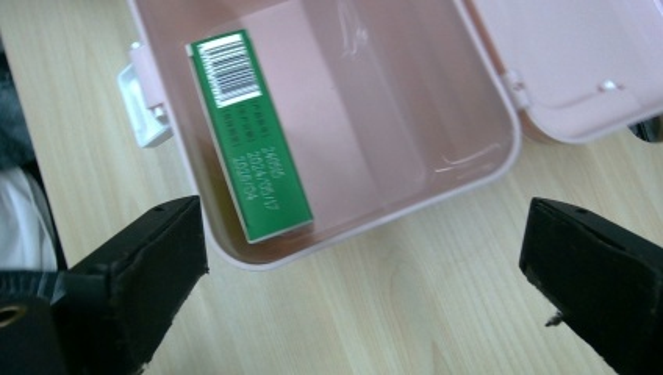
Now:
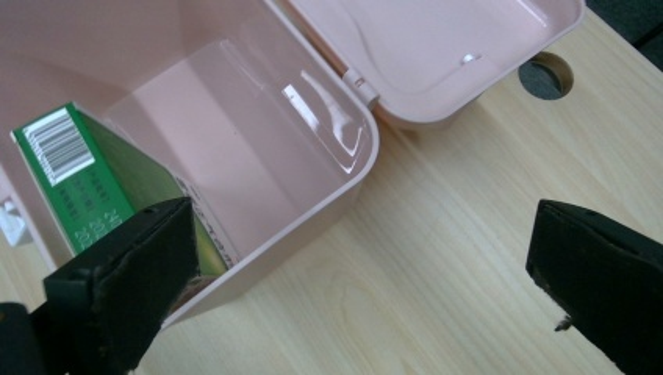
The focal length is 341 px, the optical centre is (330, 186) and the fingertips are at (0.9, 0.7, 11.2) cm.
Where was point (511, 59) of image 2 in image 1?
[654, 98]
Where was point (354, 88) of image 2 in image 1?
[509, 90]
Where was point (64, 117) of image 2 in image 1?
[239, 43]
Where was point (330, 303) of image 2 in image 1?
[381, 274]
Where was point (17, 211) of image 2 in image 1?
[166, 119]
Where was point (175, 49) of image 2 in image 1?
out of view
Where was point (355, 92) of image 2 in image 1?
[509, 95]
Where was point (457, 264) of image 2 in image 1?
[507, 272]
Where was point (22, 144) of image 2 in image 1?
[195, 59]
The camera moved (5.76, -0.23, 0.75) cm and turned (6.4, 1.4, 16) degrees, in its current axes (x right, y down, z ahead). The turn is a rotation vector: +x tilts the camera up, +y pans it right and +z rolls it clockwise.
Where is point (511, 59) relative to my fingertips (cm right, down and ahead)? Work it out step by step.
In image 1: (654, 98)
Lens distortion: small
Without the rotation = (654, 98) rotated by (-6.4, -1.4, -16) degrees = (598, 59)
Disparity in x = 598 - 511 = 87 px
Pixels from centre = 598 - 330 = 268 px
Depth = (focal length * move right - pixels from centre * move ahead) / disparity = (341 * 5.76 - 268 * 0.75) / 87 = (1964.16 - 201) / 87 = 1763.16 / 87 = 20.3 cm
Right of the camera = (x - centre x) * depth / focal length = (511 - 330) * 20.3 / 341 = 10.8 cm
Down from the camera = (y - centre y) * depth / focal length = (59 - 186) * 20.3 / 341 = -7.6 cm
From the fingertips = (right, down, depth) - fingertips = (10.8, -7.6, 20.3) - (0.9, 0.7, 11.2) = (9.9, -8.3, 9.1) cm
If I closed now, would that point be between the fingertips? no
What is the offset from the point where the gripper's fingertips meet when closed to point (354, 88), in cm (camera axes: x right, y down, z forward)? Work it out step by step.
In image 1: (509, 90)
Lens distortion: small
Without the rotation = (509, 90) rotated by (-6.4, -1.4, -16) degrees = (467, 88)
Disparity in x = 467 - 354 = 113 px
Pixels from centre = 467 - 330 = 137 px
Depth = (focal length * move right - pixels from centre * move ahead) / disparity = (341 * 5.76 - 137 * 0.75) / 113 = (1964.16 - 102.75) / 113 = 1861.41 / 113 = 16.5 cm
Right of the camera = (x - centre x) * depth / focal length = (354 - 330) * 16.5 / 341 = 1.2 cm
Down from the camera = (y - centre y) * depth / focal length = (88 - 186) * 16.5 / 341 = -4.7 cm
From the fingertips = (right, down, depth) - fingertips = (1.2, -4.7, 16.5) - (0.9, 0.7, 11.2) = (0.3, -5.4, 5.3) cm
If I closed now, would that point be between the fingertips? no
